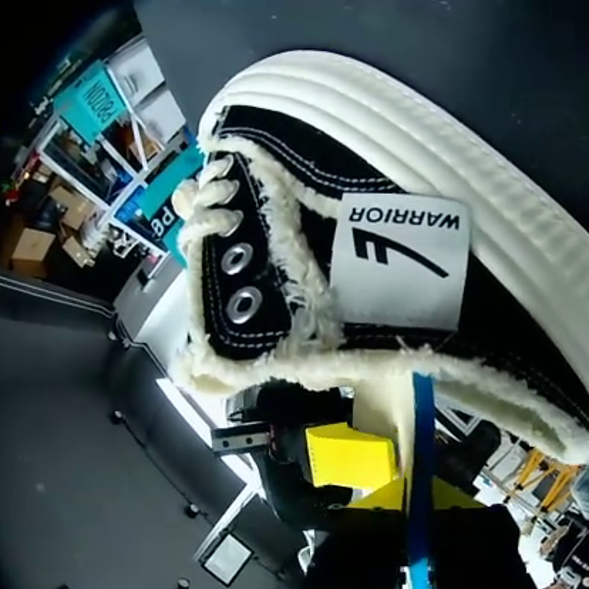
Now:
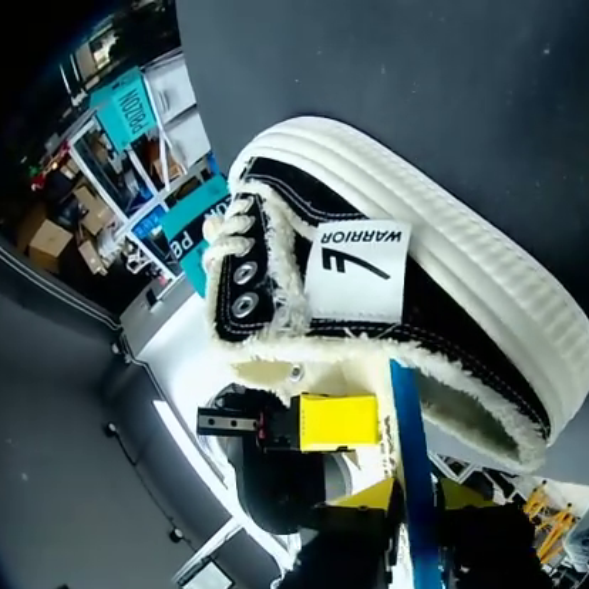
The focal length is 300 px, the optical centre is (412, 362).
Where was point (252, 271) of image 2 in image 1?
[246, 256]
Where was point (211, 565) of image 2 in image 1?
[229, 538]
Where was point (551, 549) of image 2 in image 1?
[559, 495]
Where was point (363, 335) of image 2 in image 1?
[425, 347]
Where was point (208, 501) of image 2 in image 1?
[220, 470]
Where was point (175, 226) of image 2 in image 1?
[155, 204]
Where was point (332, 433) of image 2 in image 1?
moved
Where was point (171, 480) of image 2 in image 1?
[182, 456]
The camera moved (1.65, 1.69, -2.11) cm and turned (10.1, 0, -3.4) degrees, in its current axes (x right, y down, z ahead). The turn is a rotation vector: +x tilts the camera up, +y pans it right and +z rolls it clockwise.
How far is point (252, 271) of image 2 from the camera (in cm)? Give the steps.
Same point in image 1: (246, 256)
Lens distortion: too large to triangulate
Depth by eye: about 10.4 cm
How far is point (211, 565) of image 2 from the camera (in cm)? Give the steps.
Same point in image 1: (229, 538)
Lens distortion: too large to triangulate
Depth by eye: about 104.0 cm
